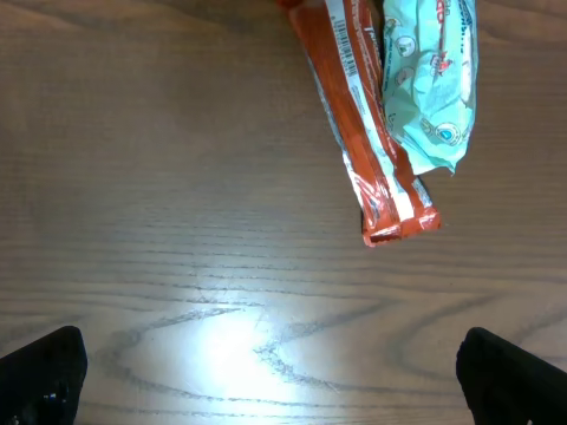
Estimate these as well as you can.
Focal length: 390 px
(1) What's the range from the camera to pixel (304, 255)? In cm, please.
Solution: Approx. 26.7 cm.
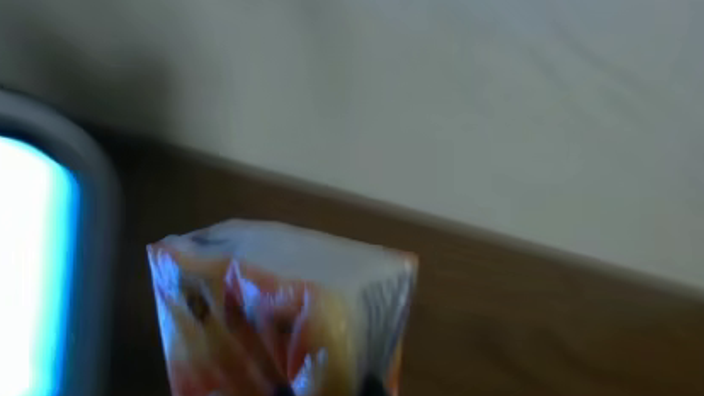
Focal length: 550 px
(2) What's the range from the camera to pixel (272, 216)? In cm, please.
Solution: Approx. 30.5 cm.
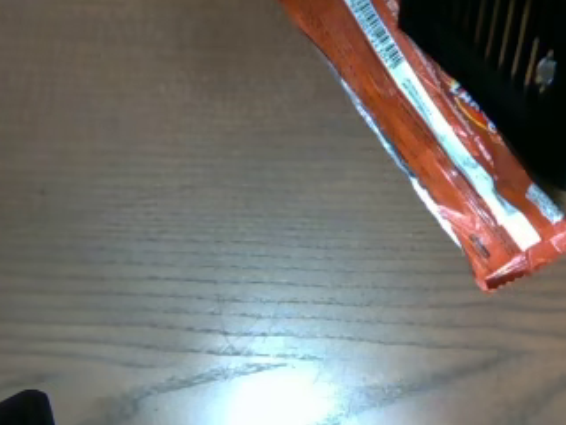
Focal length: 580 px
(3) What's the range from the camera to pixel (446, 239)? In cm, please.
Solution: Approx. 26.0 cm.
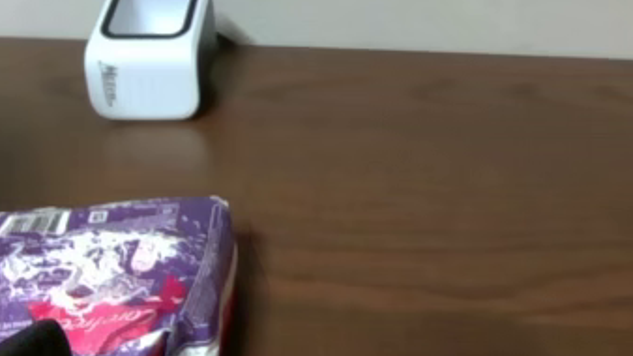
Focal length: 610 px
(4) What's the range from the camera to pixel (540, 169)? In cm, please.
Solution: Approx. 42.5 cm.
